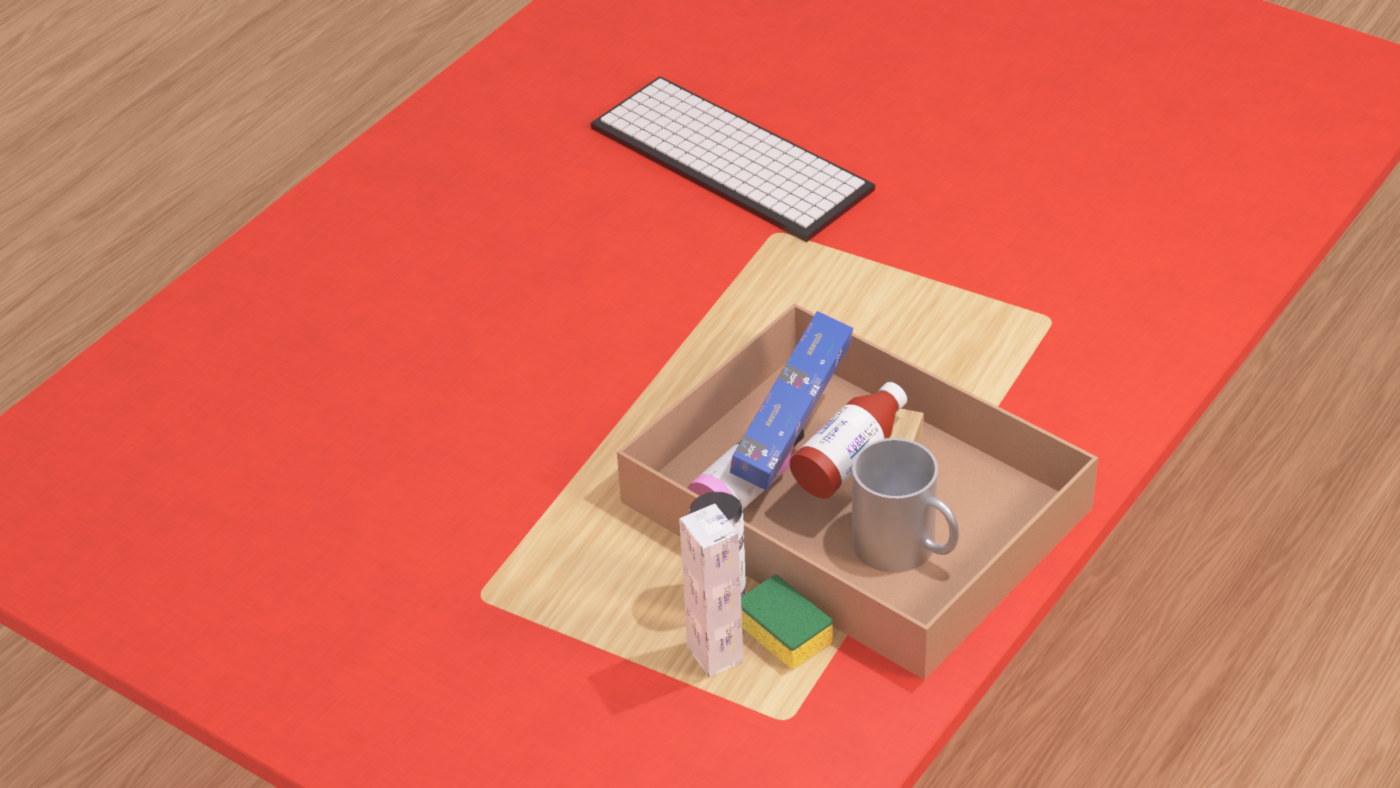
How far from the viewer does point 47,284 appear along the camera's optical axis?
400.4 cm

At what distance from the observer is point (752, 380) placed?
267.5 centimetres

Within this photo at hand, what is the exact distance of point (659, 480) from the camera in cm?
249.5

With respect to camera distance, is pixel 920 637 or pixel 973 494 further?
pixel 973 494

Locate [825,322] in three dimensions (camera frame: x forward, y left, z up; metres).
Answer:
(2.561, -0.134, 0.076)

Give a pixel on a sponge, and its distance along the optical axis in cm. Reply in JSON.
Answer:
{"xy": [785, 621], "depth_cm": 239.3}

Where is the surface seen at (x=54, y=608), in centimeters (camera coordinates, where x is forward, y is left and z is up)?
(248.9, 66.8, -22.2)

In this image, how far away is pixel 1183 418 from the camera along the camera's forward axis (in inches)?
103.68

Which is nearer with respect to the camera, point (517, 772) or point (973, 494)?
point (517, 772)

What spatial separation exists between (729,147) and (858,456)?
66.9cm

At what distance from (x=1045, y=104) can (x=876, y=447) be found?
0.78 m

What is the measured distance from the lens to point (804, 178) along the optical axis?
9.649ft

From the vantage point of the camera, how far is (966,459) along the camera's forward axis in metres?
2.60

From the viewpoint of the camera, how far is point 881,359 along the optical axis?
103.51 inches

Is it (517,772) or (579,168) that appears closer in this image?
(517,772)

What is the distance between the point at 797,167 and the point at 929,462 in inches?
24.52

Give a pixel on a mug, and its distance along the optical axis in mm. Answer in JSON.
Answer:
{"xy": [897, 506], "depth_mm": 2411}

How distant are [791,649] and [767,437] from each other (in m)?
0.24

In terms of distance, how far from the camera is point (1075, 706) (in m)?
3.27
